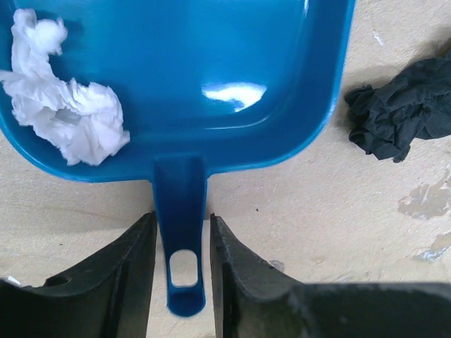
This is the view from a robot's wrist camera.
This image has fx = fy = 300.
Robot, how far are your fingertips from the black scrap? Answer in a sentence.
The distance separating the black scrap from the fingertips is 4.6 inches.
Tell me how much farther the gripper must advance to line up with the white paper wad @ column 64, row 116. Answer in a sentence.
Measured along the approach axis, the fingertips are short of the white paper wad by 0.2 inches.
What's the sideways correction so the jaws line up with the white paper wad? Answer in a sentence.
The side offset from the fingertips to the white paper wad works out to 1.6 inches left.
